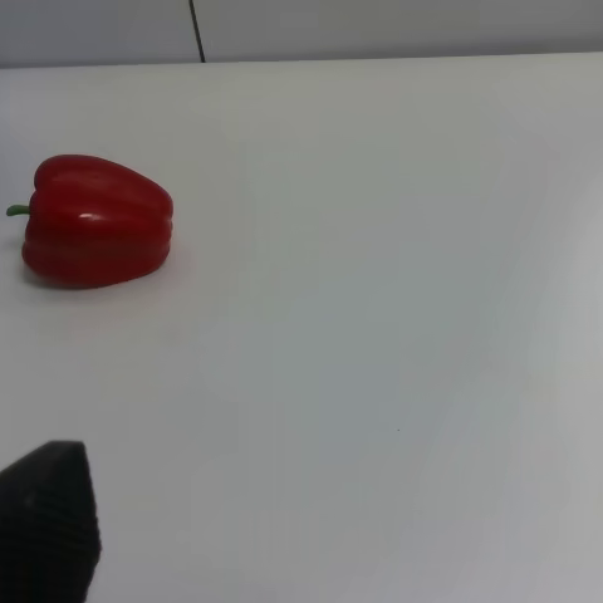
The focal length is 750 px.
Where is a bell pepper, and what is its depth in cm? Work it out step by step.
Pixel: (97, 238)
Edges: (89, 288), (110, 161)
Size in the image = √((110 − 89)² + (288 − 161)²) = 129 px
Real size ≈ 8.1 cm
Depth = focal length × real size / size in the image = 750 × 8.1 / 129 = 47.1 cm
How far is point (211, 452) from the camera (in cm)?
41.9
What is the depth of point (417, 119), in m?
0.619
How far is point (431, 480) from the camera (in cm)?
41.0
